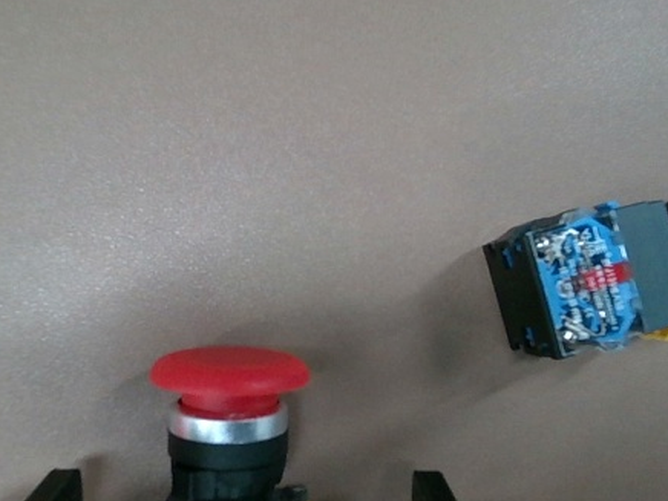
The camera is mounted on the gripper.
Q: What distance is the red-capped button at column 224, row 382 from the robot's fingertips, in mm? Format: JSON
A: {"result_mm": 43}
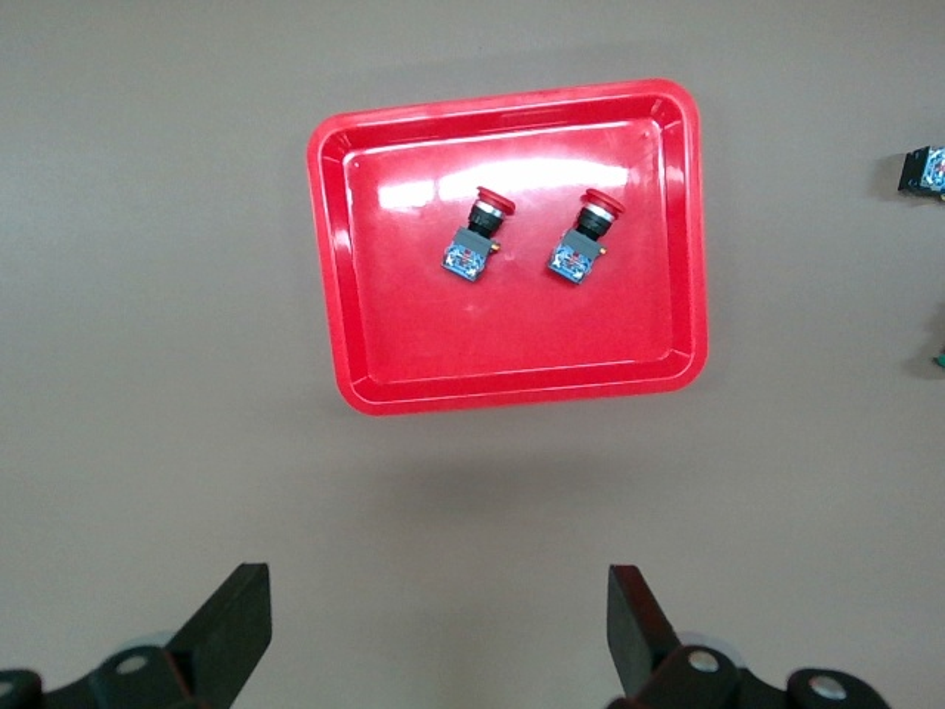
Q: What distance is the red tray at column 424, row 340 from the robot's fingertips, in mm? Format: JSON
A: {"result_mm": 381}
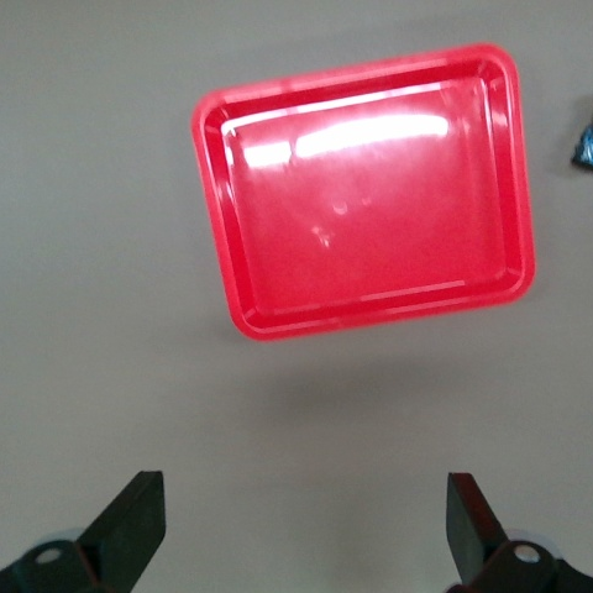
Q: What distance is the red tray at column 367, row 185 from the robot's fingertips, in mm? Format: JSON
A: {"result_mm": 402}
